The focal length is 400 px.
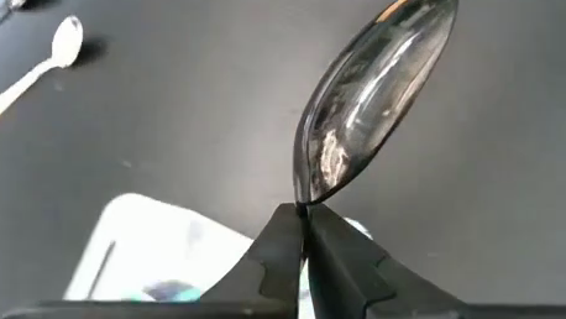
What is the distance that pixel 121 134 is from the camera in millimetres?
372

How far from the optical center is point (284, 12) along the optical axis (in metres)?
0.36

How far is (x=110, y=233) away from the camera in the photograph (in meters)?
0.28

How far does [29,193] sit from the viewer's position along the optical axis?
0.38 m

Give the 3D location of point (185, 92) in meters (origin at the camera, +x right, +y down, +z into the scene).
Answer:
(-0.090, -0.063, 0.366)

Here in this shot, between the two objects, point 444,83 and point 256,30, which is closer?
point 444,83

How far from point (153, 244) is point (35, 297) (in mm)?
132

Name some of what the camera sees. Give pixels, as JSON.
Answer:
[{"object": "dark glossy metal spoon", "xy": [371, 90]}]

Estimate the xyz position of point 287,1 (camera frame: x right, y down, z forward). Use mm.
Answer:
(4, -143, 361)

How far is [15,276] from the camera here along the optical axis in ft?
1.22

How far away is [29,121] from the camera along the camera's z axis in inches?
15.32

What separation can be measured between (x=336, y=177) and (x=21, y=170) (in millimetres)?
396

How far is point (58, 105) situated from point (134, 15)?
0.12 m

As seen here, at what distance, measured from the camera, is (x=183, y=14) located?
0.38m

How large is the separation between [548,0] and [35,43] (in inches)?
18.77

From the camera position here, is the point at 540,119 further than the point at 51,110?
No

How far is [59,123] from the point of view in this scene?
38.4 cm

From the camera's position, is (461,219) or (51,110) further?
(51,110)
